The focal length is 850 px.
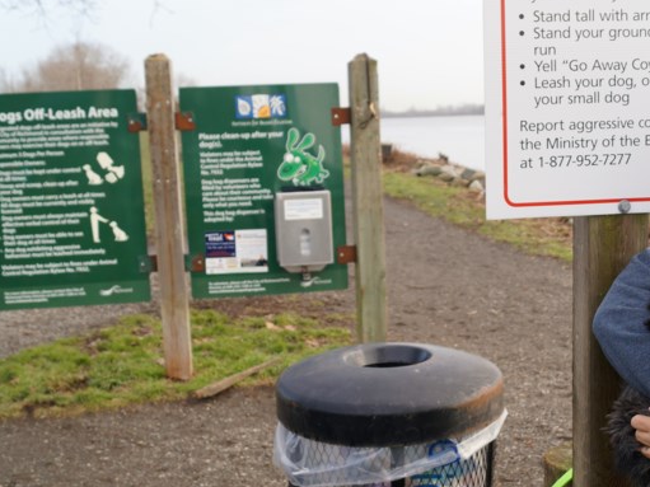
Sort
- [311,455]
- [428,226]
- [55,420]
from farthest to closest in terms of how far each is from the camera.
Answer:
[428,226] → [55,420] → [311,455]

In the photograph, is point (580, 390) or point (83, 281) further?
point (83, 281)

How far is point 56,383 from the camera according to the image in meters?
7.10

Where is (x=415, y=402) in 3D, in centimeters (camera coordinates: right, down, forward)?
(30, 53, 279)

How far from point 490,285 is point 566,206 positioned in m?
8.26

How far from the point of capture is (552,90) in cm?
234

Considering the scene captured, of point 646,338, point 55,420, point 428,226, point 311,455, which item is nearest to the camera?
point 646,338

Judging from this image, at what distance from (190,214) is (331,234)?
1.10 m

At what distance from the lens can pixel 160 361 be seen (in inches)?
299

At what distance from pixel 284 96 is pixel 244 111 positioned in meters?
0.32

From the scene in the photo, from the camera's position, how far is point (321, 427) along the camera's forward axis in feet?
9.21

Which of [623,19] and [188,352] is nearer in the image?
[623,19]

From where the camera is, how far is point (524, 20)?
231cm

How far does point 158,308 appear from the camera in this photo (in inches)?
395

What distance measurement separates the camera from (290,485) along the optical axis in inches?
122

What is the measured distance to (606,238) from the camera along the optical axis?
97.4 inches

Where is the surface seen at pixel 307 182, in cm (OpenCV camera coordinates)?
(-13, -47, 652)

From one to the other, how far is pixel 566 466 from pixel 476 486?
0.35 metres

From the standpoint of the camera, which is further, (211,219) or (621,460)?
(211,219)

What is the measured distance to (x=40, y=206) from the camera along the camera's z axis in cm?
681

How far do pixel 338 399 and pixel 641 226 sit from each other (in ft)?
3.68

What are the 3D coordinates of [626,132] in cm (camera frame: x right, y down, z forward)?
(87, -32, 236)

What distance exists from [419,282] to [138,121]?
5.23 m
